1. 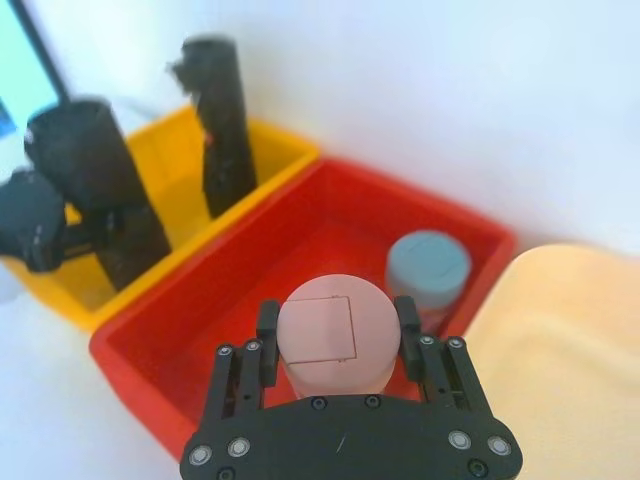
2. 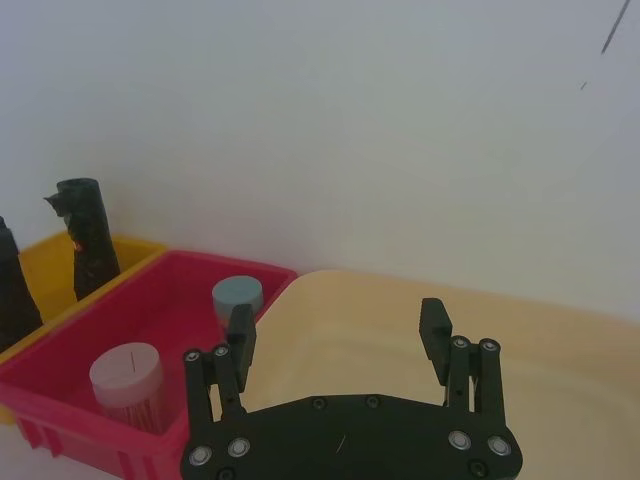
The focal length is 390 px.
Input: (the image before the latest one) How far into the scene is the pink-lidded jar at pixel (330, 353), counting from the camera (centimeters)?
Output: 15.2
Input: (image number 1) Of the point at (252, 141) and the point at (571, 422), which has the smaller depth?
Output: point at (571, 422)
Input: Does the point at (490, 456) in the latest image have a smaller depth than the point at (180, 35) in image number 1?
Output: yes
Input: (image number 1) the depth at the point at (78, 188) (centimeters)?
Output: 24.4
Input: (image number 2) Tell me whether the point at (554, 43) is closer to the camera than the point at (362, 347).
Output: yes
